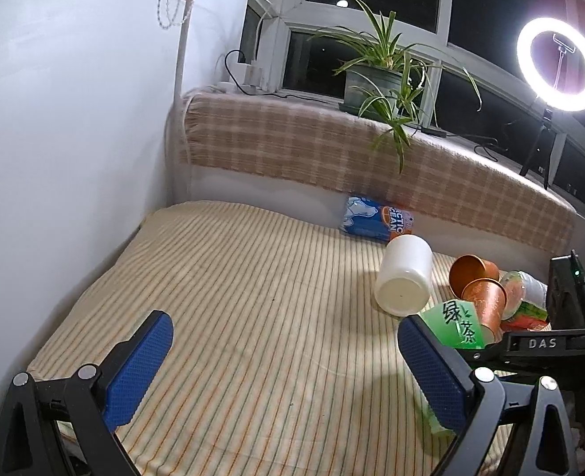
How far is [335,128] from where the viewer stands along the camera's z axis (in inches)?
16.95

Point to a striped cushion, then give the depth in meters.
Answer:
(237,312), 0.283 meters

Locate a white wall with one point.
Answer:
[37,156]

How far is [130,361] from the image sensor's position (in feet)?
0.231

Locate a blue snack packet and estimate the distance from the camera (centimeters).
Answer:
[375, 219], 44.6 centimeters

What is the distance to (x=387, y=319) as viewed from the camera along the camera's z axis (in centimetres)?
31.1

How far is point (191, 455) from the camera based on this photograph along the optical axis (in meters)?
0.144

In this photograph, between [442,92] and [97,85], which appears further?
[442,92]

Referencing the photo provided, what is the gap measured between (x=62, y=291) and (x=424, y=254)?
1.567 feet

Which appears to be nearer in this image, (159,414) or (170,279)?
(159,414)

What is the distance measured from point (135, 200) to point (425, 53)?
4.054 ft

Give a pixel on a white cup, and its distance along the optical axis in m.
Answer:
[404, 278], 0.287 m

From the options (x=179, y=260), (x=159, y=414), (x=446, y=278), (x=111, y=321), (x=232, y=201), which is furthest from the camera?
(x=232, y=201)

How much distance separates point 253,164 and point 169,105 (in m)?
0.200

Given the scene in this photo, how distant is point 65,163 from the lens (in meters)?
0.234

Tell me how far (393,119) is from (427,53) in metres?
0.939

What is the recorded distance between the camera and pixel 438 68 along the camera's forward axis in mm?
882

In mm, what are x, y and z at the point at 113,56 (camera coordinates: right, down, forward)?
(-236, -244, 246)

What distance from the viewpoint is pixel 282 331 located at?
0.272m

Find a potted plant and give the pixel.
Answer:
[378,82]

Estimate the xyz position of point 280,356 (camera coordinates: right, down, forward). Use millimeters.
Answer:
(-11, 114, 245)

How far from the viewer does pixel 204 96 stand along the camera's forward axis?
434 millimetres

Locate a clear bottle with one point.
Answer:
(523, 294)
